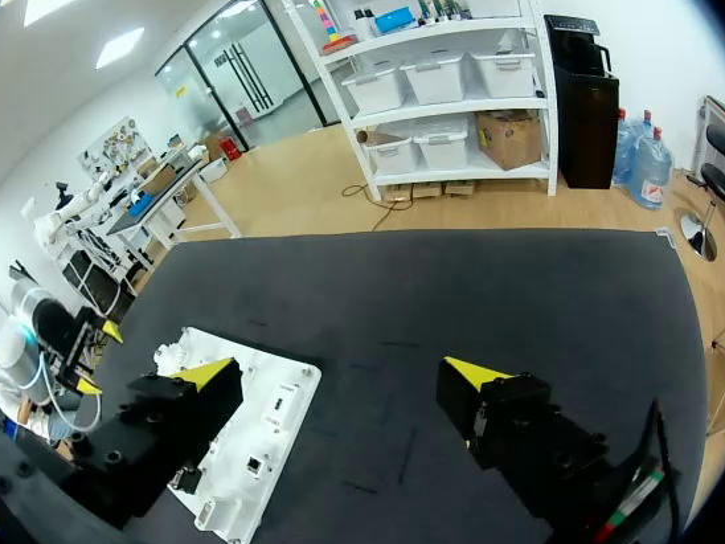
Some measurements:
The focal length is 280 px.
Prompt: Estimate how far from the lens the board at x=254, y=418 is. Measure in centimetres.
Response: 28.2 centimetres

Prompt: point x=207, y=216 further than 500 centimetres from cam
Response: no

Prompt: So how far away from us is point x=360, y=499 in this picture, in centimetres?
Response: 19.9 centimetres

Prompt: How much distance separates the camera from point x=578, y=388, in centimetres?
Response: 19.1 centimetres

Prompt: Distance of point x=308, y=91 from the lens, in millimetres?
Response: 2583 millimetres

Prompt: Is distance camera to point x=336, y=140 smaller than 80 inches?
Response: no

